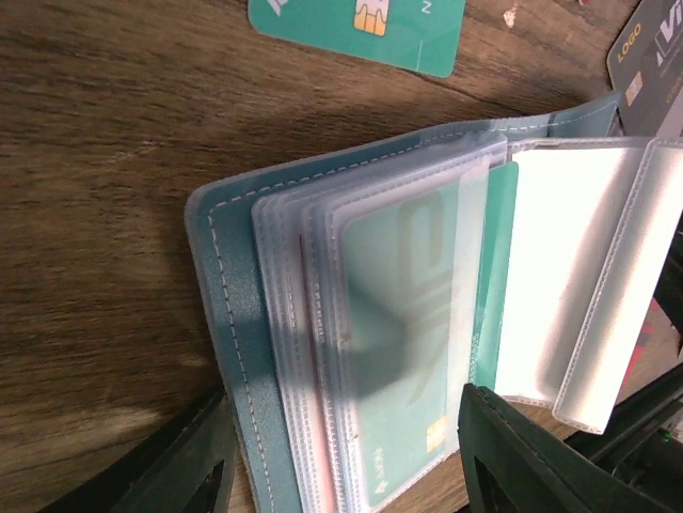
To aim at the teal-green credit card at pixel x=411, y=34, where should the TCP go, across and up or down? Right by 1.4 cm; up by 7.8 cm
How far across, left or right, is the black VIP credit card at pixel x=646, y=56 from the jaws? Right by 11.6 cm
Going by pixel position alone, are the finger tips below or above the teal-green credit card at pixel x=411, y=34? Below
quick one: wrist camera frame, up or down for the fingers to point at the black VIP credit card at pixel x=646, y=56 Up
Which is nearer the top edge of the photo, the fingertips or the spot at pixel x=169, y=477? The fingertips
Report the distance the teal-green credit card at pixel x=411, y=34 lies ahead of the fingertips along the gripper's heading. Roughly 3.3 cm
